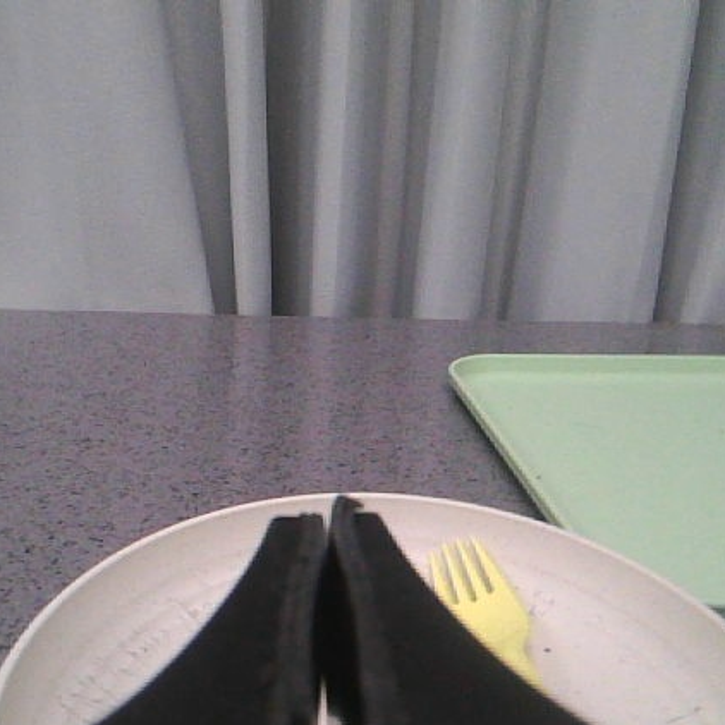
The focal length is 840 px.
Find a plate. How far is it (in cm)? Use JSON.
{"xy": [626, 648], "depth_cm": 25.8}
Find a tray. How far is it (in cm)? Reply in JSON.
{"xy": [713, 468], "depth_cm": 40.3}
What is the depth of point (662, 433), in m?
0.440
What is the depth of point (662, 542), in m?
0.336
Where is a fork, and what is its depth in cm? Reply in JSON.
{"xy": [473, 588], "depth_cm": 28.2}
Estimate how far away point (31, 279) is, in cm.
63.0
